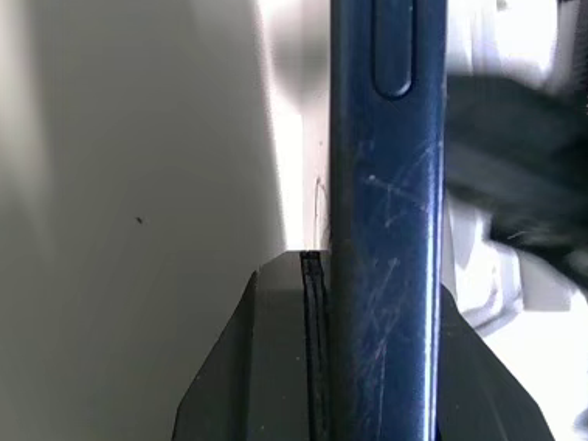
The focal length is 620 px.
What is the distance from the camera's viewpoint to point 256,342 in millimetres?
70

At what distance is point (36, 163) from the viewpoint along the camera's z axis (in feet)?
0.31

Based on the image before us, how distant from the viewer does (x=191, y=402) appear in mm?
65

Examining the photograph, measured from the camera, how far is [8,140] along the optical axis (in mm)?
90

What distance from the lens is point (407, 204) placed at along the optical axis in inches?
2.28

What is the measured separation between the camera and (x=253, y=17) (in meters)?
0.16

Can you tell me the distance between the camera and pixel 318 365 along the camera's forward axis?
6.8 cm

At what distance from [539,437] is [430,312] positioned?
19 mm

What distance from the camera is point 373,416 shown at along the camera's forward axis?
57 mm

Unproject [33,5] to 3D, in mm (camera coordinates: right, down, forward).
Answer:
(-42, -35, 97)

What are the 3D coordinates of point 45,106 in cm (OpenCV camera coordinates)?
(-4.0, -1.8, 9.7)

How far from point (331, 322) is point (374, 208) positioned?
1.2cm

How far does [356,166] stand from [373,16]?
0.01 m

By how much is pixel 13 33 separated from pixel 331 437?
0.08 meters

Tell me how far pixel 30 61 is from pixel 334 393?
0.237ft

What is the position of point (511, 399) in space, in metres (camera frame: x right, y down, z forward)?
(0.024, 0.020, 0.068)

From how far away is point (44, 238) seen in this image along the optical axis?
9.3cm

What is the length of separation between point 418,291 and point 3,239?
62mm
